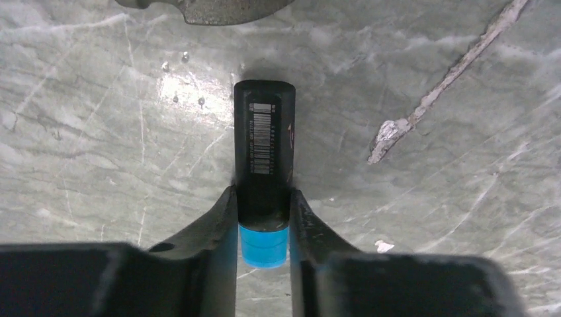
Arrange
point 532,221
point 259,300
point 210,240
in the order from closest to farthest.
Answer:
point 210,240 < point 532,221 < point 259,300

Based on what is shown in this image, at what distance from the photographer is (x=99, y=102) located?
125mm

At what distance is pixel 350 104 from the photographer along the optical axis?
0.394 ft

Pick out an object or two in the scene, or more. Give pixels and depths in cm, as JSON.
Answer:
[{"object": "blue cap", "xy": [264, 248], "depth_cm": 14.8}]

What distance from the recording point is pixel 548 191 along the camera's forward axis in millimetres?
142

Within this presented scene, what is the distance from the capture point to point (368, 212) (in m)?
0.156

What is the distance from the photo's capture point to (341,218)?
0.525 feet

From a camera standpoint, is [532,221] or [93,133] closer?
[93,133]

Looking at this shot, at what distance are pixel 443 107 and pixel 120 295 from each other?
12.7 centimetres

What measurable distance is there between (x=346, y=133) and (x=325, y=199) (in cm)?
4.1

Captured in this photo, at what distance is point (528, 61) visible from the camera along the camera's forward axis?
0.106 meters

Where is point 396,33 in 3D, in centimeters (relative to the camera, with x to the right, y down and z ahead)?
(4.2, -4.6, 10.3)

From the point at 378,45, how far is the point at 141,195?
0.140 meters

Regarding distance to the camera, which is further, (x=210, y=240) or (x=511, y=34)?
(x=511, y=34)

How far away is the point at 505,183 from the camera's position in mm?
141

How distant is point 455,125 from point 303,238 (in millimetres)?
88

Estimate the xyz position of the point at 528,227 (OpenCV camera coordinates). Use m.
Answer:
(0.139, 0.038, 0.158)

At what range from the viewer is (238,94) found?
4.39 inches
